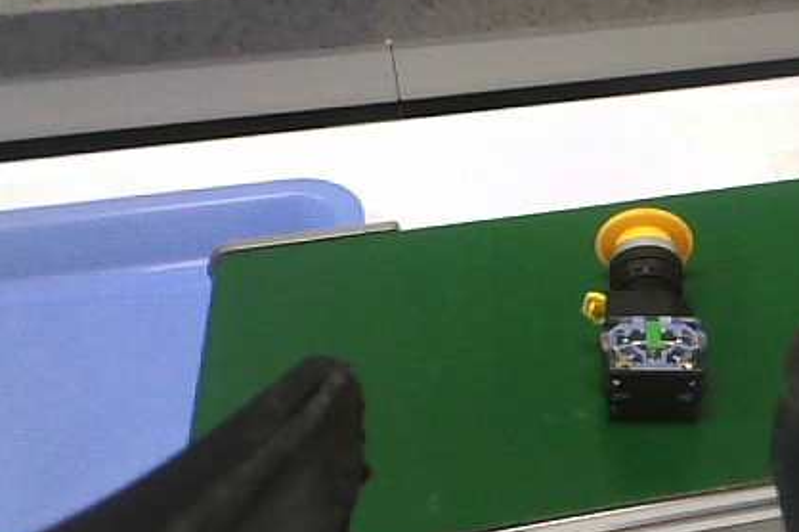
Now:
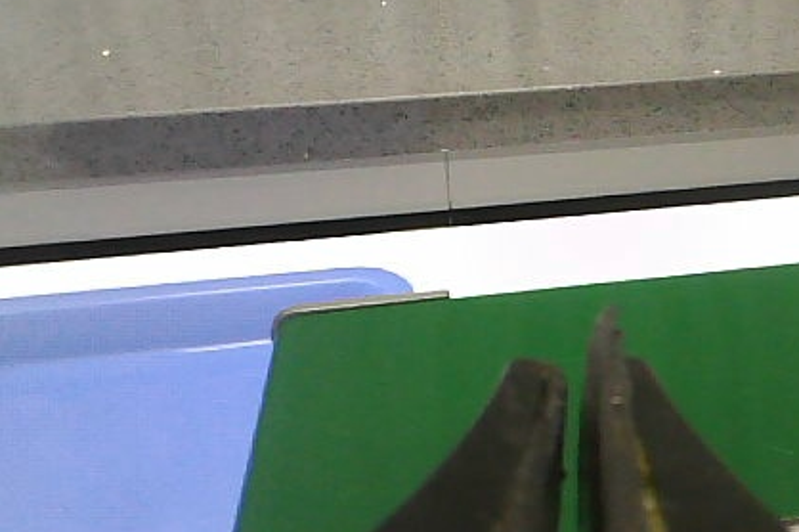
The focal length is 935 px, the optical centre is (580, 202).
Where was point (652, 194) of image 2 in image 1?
[614, 80]
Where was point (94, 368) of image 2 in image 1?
[24, 291]
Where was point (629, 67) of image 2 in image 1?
out of view
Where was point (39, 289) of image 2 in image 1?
out of view
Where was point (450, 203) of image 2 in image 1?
[398, 95]
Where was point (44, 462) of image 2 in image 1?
out of view
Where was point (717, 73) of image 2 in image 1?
out of view
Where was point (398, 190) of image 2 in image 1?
[341, 82]
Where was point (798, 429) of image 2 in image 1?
[763, 379]
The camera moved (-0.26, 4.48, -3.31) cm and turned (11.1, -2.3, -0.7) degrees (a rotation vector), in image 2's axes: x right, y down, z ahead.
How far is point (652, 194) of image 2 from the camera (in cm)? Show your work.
Same point in image 1: (614, 80)
Lens distortion: small
Corrected for the turn = (614, 80) rotated by (-11.1, 2.3, 0.7) degrees = (652, 263)
Parallax in y = 263 - 194 = 69 px
Pixels from centre = 263 - 202 = 61 px
Depth = (focal length × move down - pixels from centre × move ahead) / parallax = (935 × 4.48 - 61 × (-3.31)) / 69 = (4188.8 - (-201.91)) / 69 = 4390.71 / 69 = 63.6 cm
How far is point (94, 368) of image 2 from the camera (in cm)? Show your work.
Same point in image 1: (24, 291)
Lens distortion: small
Corrected for the turn = (24, 291) rotated by (-11.1, 2.3, 0.7) degrees = (52, 468)
Parallax in y = 468 - 368 = 100 px
Pixels from centre = 468 - 202 = 266 px
Depth = (focal length × move down - pixels from centre × move ahead) / parallax = (935 × 4.48 - 266 × (-3.31)) / 100 = (4188.8 - (-880.46)) / 100 = 5069.26 / 100 = 50.7 cm
